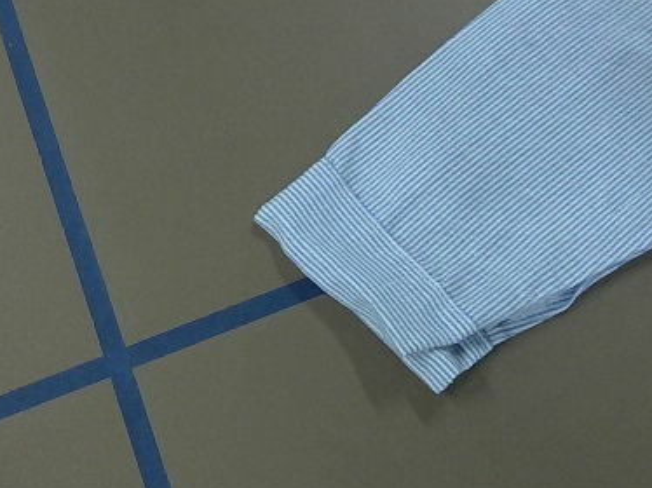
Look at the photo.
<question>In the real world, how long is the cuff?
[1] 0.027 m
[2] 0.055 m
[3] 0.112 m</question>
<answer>3</answer>
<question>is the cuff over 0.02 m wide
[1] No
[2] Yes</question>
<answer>2</answer>
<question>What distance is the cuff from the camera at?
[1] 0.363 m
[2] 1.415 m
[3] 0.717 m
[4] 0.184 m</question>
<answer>1</answer>
